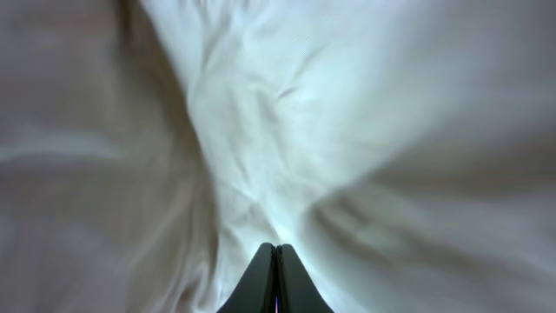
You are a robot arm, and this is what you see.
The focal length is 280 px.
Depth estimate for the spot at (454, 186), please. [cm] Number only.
9.4

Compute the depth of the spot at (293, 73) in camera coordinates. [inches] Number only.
4.8

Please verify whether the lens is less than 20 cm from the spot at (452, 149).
Yes.

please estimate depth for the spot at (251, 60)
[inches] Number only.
5.3

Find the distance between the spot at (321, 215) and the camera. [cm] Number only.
14.1

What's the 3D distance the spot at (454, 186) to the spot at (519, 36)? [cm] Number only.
4.7

